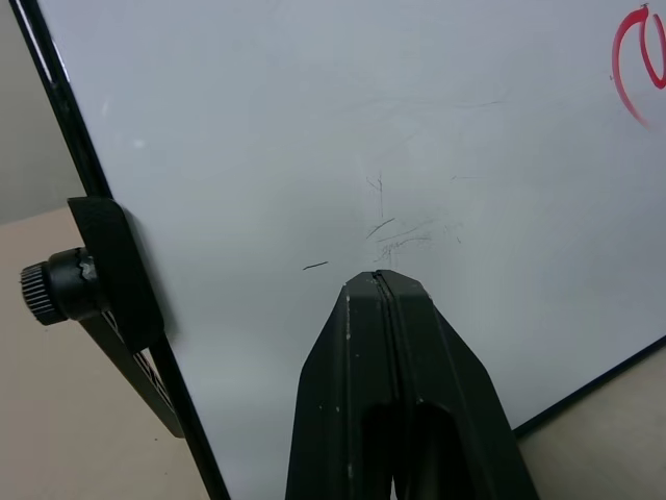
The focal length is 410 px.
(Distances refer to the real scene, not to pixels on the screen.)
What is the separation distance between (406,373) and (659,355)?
0.164 metres

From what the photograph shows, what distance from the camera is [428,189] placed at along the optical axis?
0.384 ft

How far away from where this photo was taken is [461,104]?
11.8 centimetres

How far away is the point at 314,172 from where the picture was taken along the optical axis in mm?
105

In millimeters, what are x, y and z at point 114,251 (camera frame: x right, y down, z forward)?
(-47, 0, 88)

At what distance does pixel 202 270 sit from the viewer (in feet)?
0.324

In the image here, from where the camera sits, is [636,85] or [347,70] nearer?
[347,70]

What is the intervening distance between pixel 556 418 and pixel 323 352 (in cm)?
12.5

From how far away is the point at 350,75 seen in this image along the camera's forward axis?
0.344 ft

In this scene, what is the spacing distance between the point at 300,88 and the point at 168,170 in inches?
1.47

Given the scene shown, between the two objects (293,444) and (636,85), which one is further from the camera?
(636,85)

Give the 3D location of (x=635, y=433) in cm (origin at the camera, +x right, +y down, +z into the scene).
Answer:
(10.7, 6.5, 14.3)

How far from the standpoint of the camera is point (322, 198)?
0.107m

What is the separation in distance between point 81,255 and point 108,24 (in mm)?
49

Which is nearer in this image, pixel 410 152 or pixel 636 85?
pixel 410 152

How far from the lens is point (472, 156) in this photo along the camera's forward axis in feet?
0.398

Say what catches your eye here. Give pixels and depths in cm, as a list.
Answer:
- stand bracket (103, 281): 8.6 cm

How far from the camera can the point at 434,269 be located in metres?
0.121
